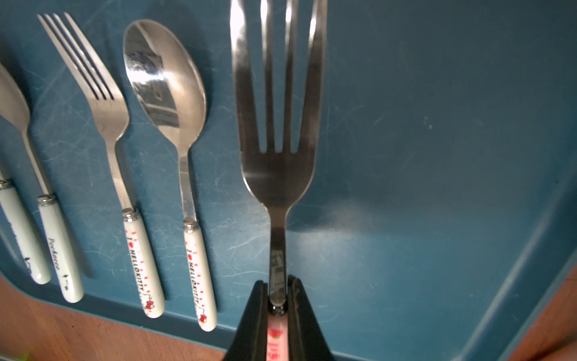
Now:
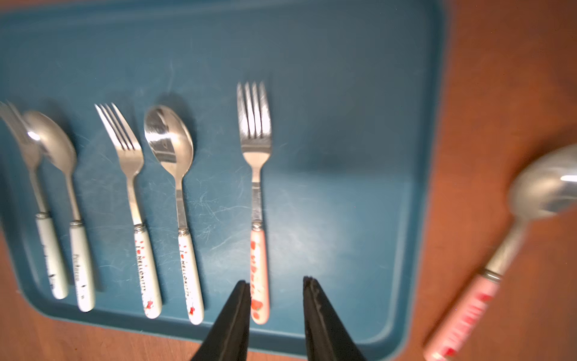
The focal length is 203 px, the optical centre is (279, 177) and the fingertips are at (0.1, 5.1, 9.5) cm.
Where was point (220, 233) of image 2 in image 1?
[242, 229]
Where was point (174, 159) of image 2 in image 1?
[176, 121]
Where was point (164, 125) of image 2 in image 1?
[155, 54]
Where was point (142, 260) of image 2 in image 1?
[136, 255]
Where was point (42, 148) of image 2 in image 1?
out of view
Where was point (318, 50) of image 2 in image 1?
out of view
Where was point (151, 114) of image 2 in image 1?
[130, 32]
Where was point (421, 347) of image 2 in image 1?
out of view
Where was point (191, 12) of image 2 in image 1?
out of view
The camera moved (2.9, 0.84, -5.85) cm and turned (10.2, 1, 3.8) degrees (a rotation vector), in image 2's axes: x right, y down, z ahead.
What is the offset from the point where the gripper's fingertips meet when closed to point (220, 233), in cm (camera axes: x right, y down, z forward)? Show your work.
Same point in image 1: (242, 229)
Lens distortion: small
Without the rotation = (242, 229) rotated by (-10.2, -1, -3.8) degrees = (241, 273)
Parallax in y = 273 - 233 = 40 px
Pixels from centre = 273 - 177 = 96 px
Depth = (focal length * move down - pixels from centre * move ahead) / parallax = (203 * 0.84 - 96 * (-5.85)) / 40 = (170.52 - (-561.6)) / 40 = 732.12 / 40 = 18.3 cm
Right of the camera: about -5.3 cm
Down from the camera: about 4.7 cm
Offset = (right, down, depth) - fingertips = (-5.3, 4.7, 18.3) - (0.1, 5.1, 9.5) = (-5.4, -0.4, 8.8) cm
Would closing now pinch that exact spot? no
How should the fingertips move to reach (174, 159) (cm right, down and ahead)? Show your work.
Same point in image 1: (176, 121)
Lens distortion: small
Without the rotation = (176, 121) rotated by (-10.2, -1, -3.8) degrees = (172, 165)
Parallax in y = 165 - 159 = 6 px, too small to triangulate
Estimated depth: about 15.9 cm
Right of the camera = (x - centre x) * depth / focal length = (174 - 279) * 15.9 / 203 = -8.2 cm
Down from the camera = (y - centre y) * depth / focal length = (159 - 177) * 15.9 / 203 = -1.4 cm
Offset = (right, down, depth) - fingertips = (-8.2, -1.4, 15.9) - (0.1, 5.1, 9.5) = (-8.3, -6.5, 6.4) cm
Would closing now pinch that exact spot? no
